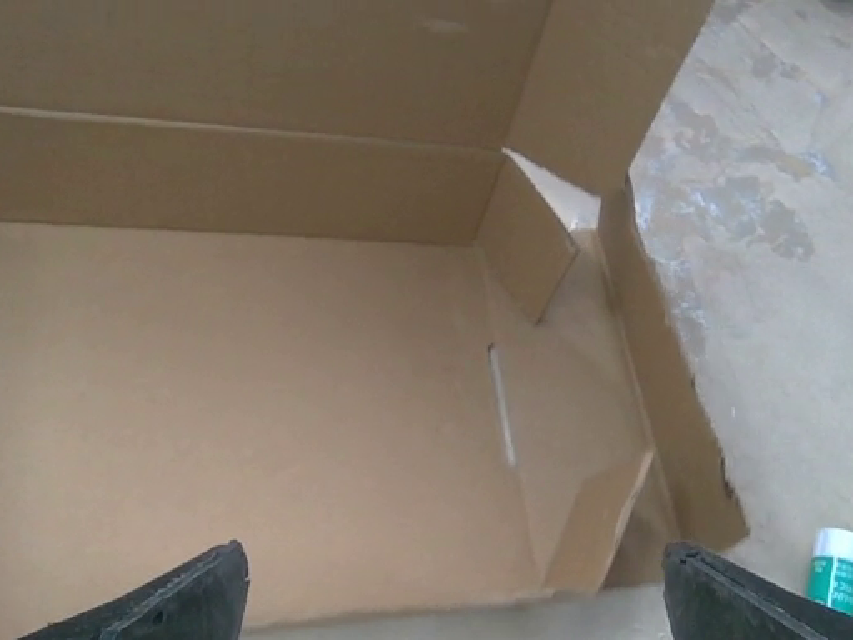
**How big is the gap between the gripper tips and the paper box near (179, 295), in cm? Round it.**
22

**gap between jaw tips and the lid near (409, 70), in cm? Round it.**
19

